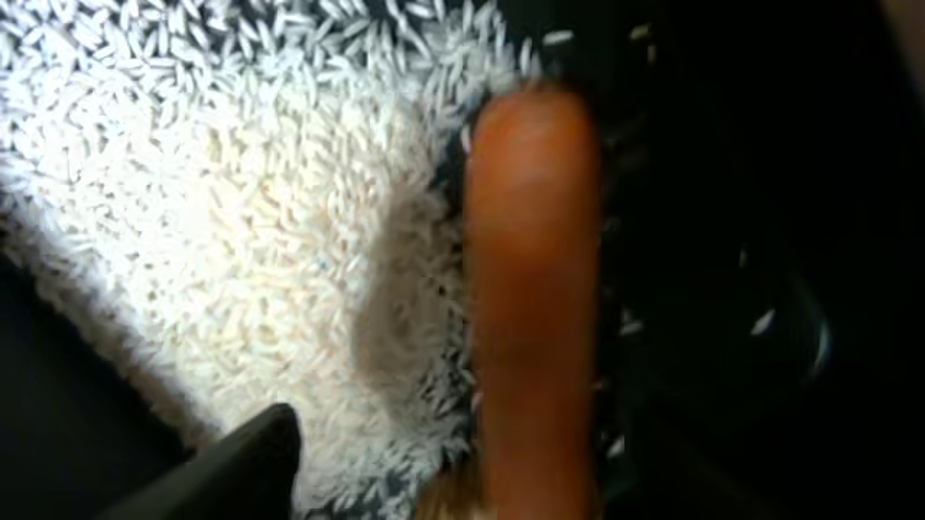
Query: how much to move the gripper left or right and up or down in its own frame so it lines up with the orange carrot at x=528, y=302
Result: 1 cm to the right, 2 cm up.
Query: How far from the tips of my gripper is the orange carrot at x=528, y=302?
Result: About 3 cm.
